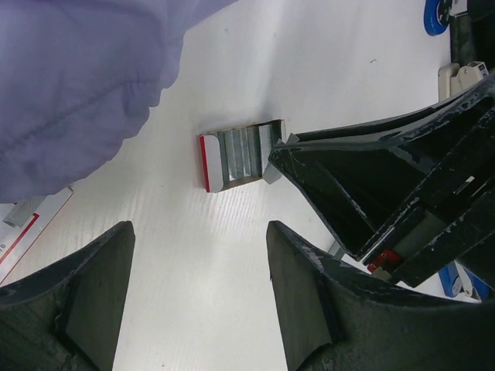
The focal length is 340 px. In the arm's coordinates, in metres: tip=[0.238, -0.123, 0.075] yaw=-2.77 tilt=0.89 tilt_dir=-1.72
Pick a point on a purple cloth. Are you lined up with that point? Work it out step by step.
Purple cloth: at (31, 77)
Spot straight below the gripper: (142, 203)
Error right in the picture ≈ -0.064 m
Error up in the picture ≈ 0.059 m
Picture right, in the arm's axes = (cos(yaw), sin(yaw)) = (cos(-2.77), sin(-2.77)) = (-0.932, -0.363)
Picture up, in the arm's axes = (-sin(yaw), cos(yaw)) = (0.363, -0.932)
Move = error right × picture right + error up × picture up = -0.064 × (-0.932, -0.363) + 0.059 × (0.363, -0.932) = (0.081, -0.032) m
Target = tip + move = (0.238, -0.123) + (0.081, -0.032) = (0.319, -0.155) m
Distance to move = √(0.081² + (-0.032)²) = 0.087 m
Lined up (within 0.02 m)? 0.087 ≥ 0.02, so no
